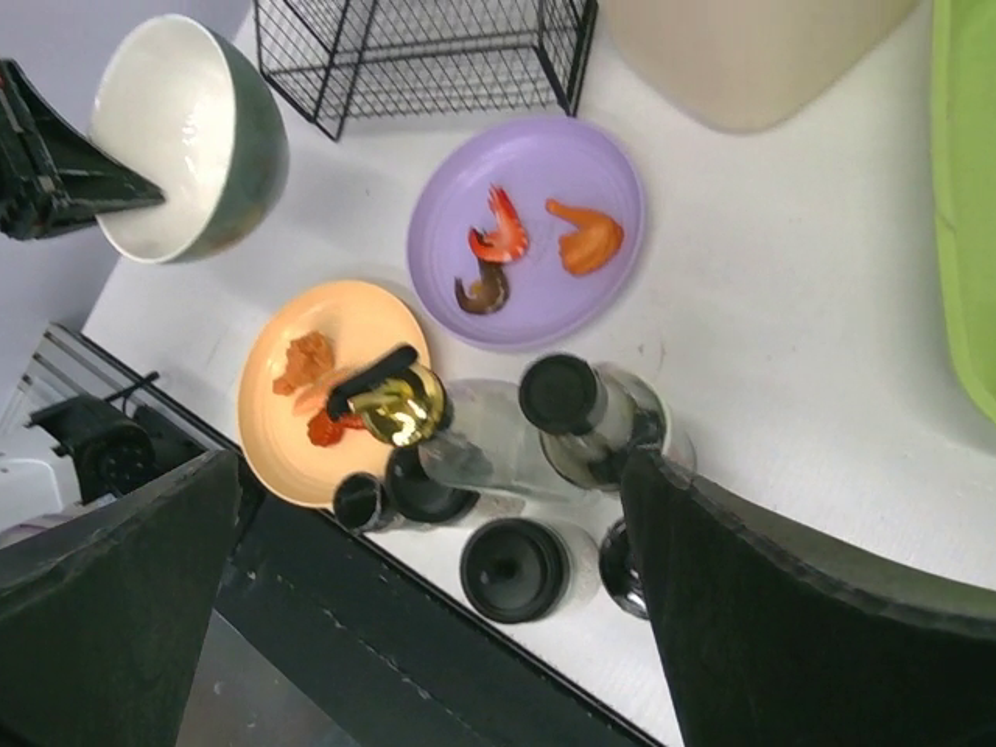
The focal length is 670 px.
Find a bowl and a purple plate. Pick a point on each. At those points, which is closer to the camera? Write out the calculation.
Bowl: at (184, 117), depth ~ 48.0 cm
Purple plate: at (547, 156), depth ~ 55.5 cm
Compare the depths: 48.0 < 55.5
Closer to the camera: bowl
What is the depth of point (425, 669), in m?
0.513
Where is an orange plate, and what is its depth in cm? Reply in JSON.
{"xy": [349, 310], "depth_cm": 60.5}
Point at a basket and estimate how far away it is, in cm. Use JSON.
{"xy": [431, 35], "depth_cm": 65.0}
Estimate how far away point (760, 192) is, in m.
0.483
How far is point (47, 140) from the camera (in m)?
0.430
